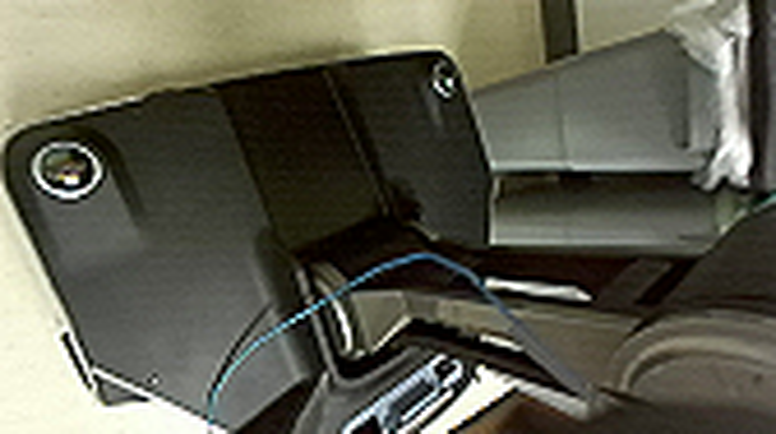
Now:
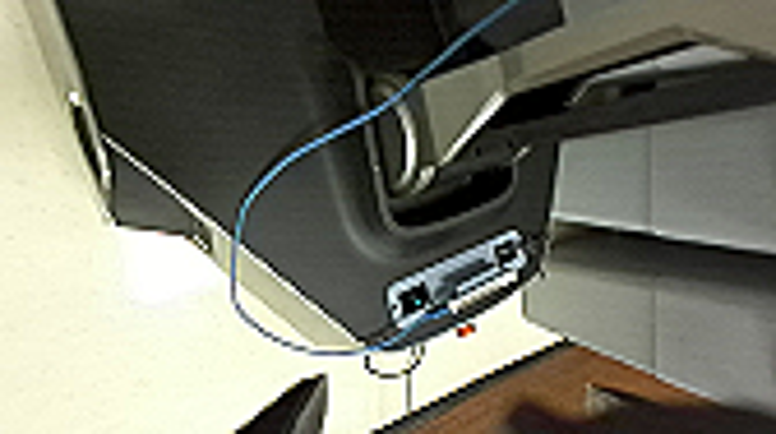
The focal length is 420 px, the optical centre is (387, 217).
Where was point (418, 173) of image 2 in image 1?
[355, 350]
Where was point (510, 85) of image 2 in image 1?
[413, 316]
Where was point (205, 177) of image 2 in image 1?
[180, 380]
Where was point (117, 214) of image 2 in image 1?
[106, 403]
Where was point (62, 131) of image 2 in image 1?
[45, 295]
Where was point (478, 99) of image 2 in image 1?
[391, 316]
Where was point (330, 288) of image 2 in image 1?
out of view
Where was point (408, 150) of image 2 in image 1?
[346, 338]
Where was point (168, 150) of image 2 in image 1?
[148, 364]
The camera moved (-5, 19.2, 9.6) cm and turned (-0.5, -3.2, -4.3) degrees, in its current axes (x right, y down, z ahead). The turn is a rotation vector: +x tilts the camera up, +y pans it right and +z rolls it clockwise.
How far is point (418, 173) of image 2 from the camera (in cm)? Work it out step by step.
Same point in image 1: (355, 350)
Lens distortion: small
Without the rotation = (355, 350) rotated by (0.5, 3.2, 4.3) degrees = (369, 344)
Shift in y = 344 - 173 = 171 px
Pixels from centre = 344 - 217 = 127 px
Depth = (focal length * move down - pixels from centre * move ahead) / shift = (420 * 19.2 - 127 * 9.6) / 171 = (8064 - 1219.2) / 171 = 6844.8 / 171 = 40.0 cm
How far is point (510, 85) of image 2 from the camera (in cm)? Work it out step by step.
Same point in image 1: (413, 316)
Lens distortion: small
Without the rotation = (413, 316) rotated by (0.5, 3.2, 4.3) degrees = (429, 315)
Shift in y = 315 - 85 = 230 px
Pixels from centre = 315 - 217 = 98 px
Depth = (focal length * move down - pixels from centre * move ahead) / shift = (420 * 19.2 - 98 * 9.6) / 230 = (8064 - 940.8) / 230 = 7123.2 / 230 = 31.0 cm
